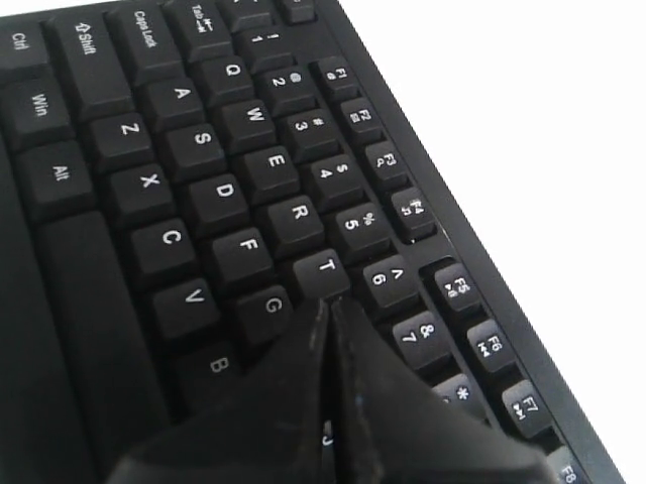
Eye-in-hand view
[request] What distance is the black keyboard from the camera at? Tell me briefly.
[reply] The depth is 14.8 cm.
